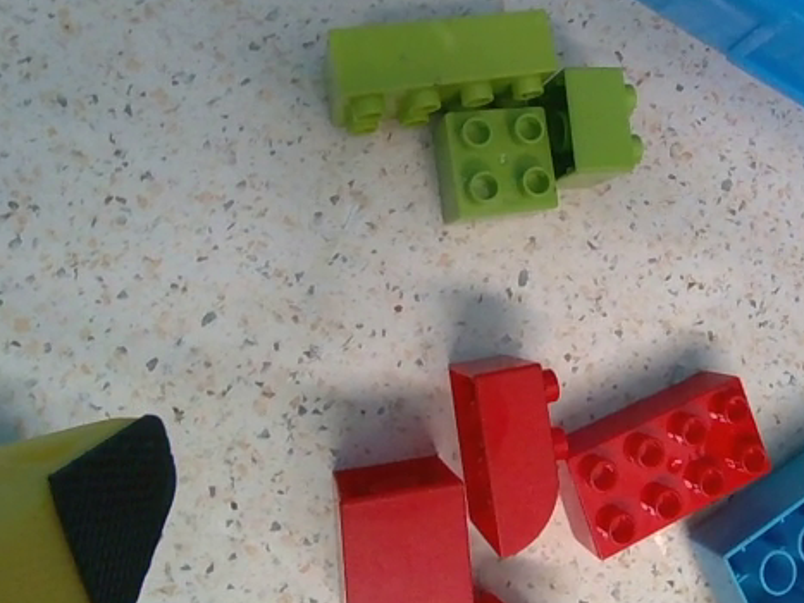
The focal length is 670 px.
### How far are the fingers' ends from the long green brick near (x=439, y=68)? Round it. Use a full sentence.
Right now, the long green brick near (x=439, y=68) is 12 centimetres from the gripper tips.

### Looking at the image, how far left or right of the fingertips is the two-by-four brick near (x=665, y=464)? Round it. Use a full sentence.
Lining my fingers up with the two-by-four brick near (x=665, y=464) takes a sideways move of 5 centimetres to the right.

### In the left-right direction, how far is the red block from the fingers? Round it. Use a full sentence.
Centering the tool tip on the red block calls for a sideways translation of 2 centimetres to the left.

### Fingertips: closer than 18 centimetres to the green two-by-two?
Yes.

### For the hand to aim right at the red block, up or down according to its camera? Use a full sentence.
To aim directly at the red block, the end effector must shift, in its own camera frame, down.

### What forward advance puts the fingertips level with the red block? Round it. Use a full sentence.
The forward distance from the fingertips along the approach axis to the red block is 4 centimetres.

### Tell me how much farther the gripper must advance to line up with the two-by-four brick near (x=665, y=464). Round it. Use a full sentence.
Counting only the direction the gripper points, the two-by-four brick near (x=665, y=464) is ahead of the jaw tips by 8 centimetres.

